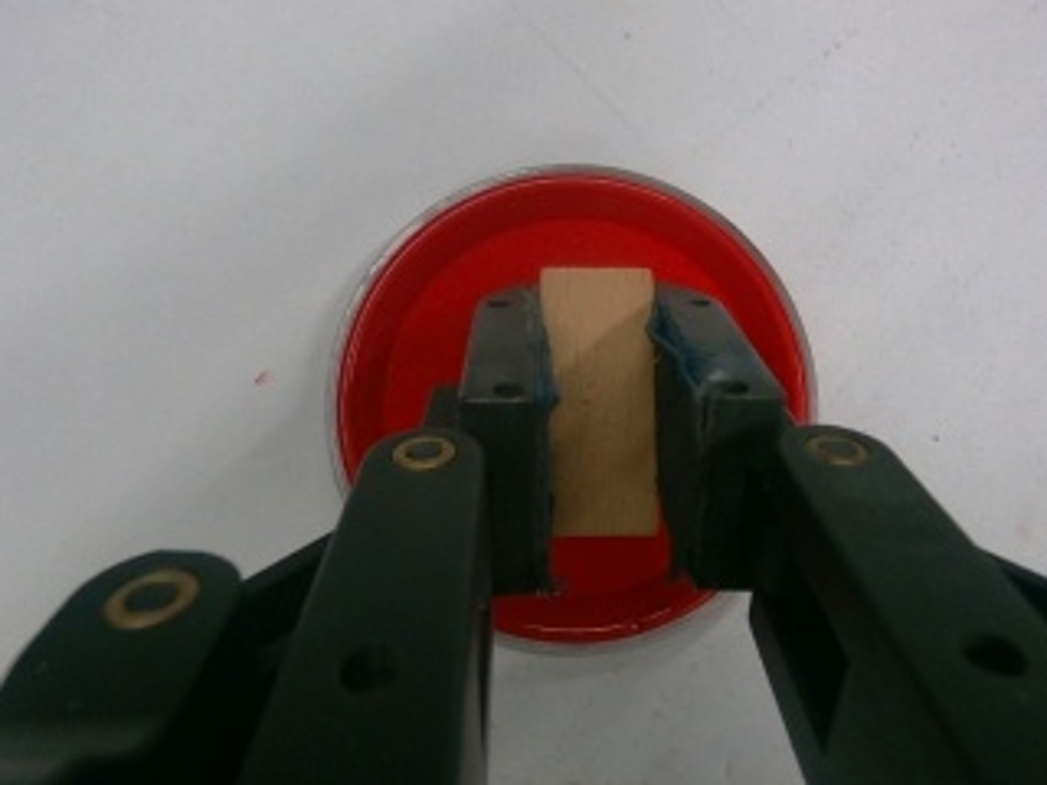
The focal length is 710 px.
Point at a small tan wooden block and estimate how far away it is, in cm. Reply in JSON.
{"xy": [597, 302], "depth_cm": 10.3}
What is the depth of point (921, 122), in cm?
13.3
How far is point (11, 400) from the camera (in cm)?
12.9
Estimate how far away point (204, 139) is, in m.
0.132
